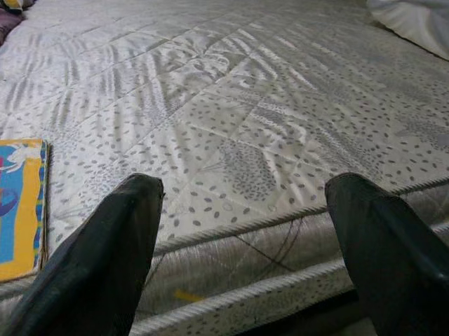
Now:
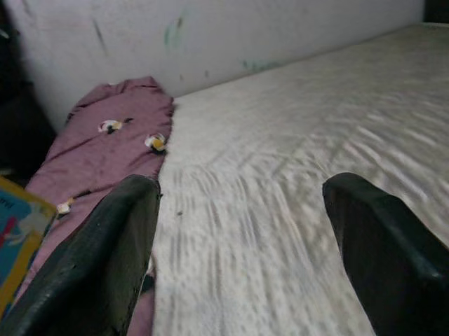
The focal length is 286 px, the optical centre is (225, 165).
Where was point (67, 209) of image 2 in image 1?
out of view
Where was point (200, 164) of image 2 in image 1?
[68, 32]
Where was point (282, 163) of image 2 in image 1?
[160, 42]
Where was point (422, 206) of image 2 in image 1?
[272, 80]
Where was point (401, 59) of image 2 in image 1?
out of view
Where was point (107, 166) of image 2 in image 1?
out of view
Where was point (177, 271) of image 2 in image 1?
[13, 109]
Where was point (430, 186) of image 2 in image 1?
[282, 70]
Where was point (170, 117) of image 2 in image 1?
out of view
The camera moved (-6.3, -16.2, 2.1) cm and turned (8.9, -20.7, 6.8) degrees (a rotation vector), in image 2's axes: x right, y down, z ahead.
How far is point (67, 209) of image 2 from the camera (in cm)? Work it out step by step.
In image 1: out of view, so can't triangulate
Depth ≈ 70.0 cm
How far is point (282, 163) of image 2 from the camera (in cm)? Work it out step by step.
In image 1: (160, 42)
Lens distortion: small
Without the rotation = (160, 42) rotated by (-8.9, 20.7, -6.8) degrees = (255, 96)
Shift in y = 96 - 163 = -67 px
Pixels from centre = 96 - 165 = -69 px
Depth = (focal length × move down - pixels from centre × move ahead) / shift = (286 × (-16.2) - (-69) × 2.1) / (-67) = (-4633.2 - (-144.9)) / (-67) = -4488.3 / (-67) = 67.0 cm
